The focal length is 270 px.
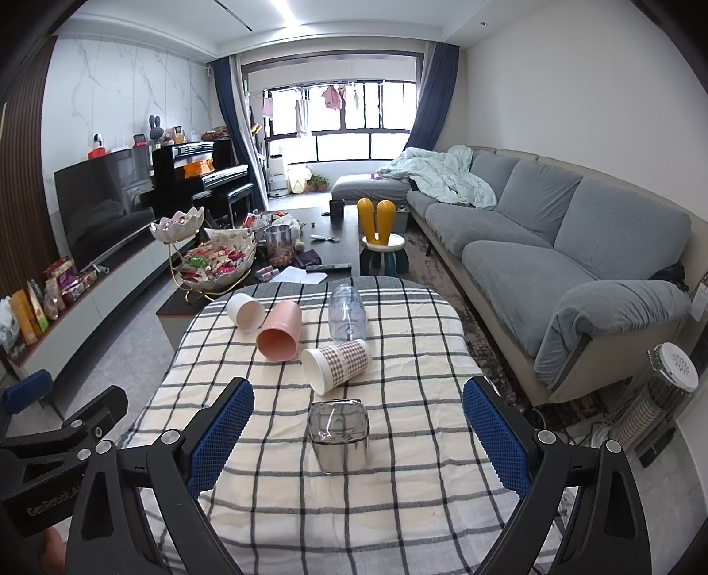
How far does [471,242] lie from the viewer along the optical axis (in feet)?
4.194

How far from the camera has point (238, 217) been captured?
2952 millimetres

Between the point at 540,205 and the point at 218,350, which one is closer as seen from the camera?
the point at 218,350

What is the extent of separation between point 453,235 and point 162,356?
1.673 meters

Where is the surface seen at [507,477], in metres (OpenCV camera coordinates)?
(0.049, 0.057, 0.066)

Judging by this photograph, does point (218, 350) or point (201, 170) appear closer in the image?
point (218, 350)

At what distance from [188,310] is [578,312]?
1.091 m

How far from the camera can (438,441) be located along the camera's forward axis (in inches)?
12.97

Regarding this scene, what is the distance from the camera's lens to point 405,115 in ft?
12.872

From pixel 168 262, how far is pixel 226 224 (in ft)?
3.267

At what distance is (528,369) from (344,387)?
663 mm

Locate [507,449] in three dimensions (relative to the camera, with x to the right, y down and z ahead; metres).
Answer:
(0.049, 0.047, 0.070)

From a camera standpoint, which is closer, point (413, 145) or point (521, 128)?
point (521, 128)

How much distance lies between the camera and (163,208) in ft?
6.686

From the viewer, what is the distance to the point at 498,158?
1.944 m

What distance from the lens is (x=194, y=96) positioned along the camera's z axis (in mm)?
2168

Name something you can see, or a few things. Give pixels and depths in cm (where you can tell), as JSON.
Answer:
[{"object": "shiny metal cup", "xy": [340, 435], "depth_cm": 25.7}, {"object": "clear plastic cup", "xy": [348, 313]}, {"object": "grey sofa", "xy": [553, 248]}, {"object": "checked paper cup", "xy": [337, 364], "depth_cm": 38.8}, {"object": "white cup", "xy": [246, 313], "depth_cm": 51.3}, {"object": "heater", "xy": [659, 398]}]

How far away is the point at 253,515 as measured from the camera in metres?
0.236
